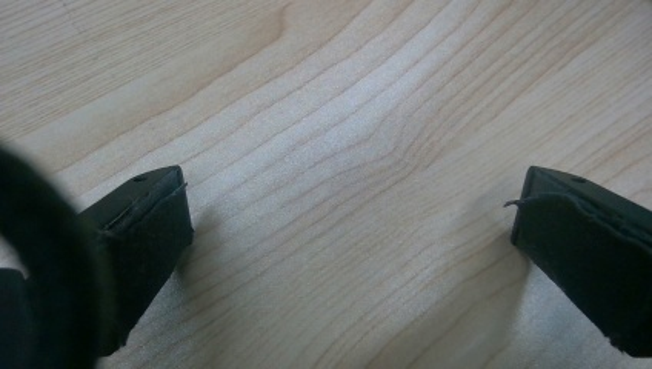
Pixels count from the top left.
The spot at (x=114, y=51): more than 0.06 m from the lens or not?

Yep

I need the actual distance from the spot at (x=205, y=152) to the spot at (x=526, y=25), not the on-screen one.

0.131 m

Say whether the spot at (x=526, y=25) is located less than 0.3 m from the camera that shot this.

Yep

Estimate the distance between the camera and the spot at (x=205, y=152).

0.108 m

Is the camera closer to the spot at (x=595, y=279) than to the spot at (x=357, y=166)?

Yep

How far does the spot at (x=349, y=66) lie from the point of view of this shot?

0.122 m

